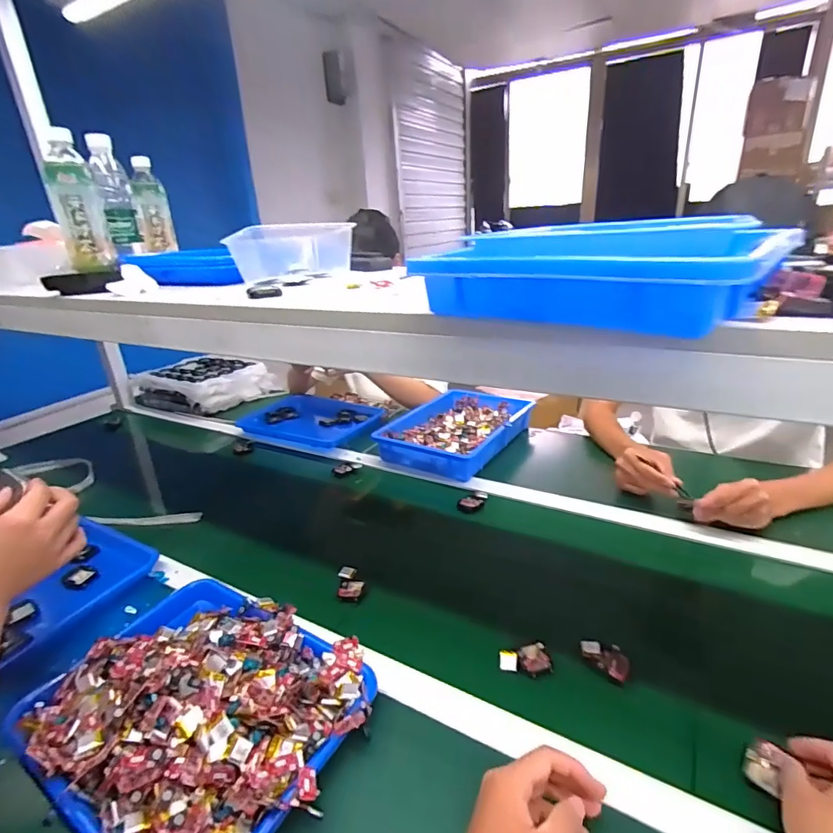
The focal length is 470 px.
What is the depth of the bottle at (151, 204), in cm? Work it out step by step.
Edge pixels: (140, 155), (163, 252)
Real size ≈ 19.1 cm
Size in the image = √((163 - 140)² + (252 - 155)²) = 100 px
Depth = focal length × real size / size in the image = 470 × 19.1 / 100 = 89.8 cm
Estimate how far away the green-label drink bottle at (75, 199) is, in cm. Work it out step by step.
Edge pixels: (53, 126), (98, 271)
Real size ≈ 23.1 cm
Size in the image = √((98 - 53)² + (271 - 126)²) = 152 px
Depth = focal length × real size / size in the image = 470 × 23.1 / 152 = 71.4 cm
